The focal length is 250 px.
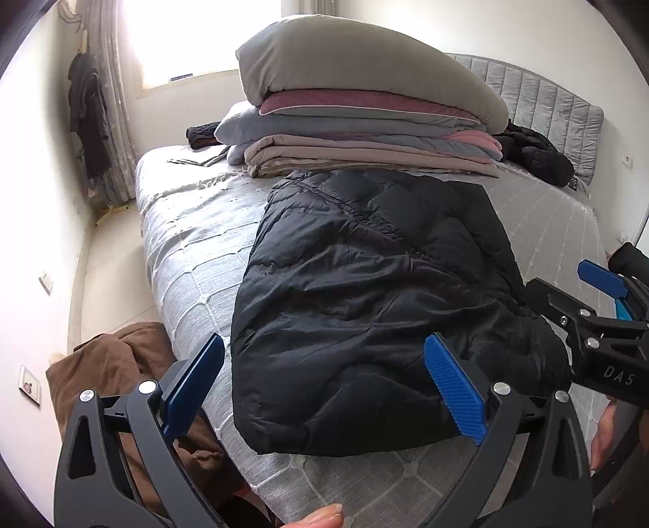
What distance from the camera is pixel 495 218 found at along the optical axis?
0.752 feet

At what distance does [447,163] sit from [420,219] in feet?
1.849

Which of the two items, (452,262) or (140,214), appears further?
(140,214)

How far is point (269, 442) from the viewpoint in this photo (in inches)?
4.43

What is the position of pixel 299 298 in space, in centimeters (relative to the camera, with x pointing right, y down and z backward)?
(-1.7, 2.1, -17.0)

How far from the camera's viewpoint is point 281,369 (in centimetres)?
13.5

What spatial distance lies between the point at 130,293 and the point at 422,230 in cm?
120.1

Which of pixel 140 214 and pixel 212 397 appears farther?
pixel 140 214

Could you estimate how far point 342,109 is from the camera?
541mm

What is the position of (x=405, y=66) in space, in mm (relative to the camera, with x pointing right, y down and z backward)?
(206, -516, -462)

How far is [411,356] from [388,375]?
18 millimetres

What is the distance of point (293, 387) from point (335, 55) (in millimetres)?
622

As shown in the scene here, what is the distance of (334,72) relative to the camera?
458mm

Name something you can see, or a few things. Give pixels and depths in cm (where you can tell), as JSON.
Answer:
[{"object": "grey quilted bed cover", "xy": [195, 252], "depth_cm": 33.5}, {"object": "curtain", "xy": [110, 102]}]

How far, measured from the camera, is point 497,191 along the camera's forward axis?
0.585 m

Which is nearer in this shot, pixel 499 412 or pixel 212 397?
pixel 499 412

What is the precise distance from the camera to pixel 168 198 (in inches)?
20.28

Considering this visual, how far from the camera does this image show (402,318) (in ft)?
0.493
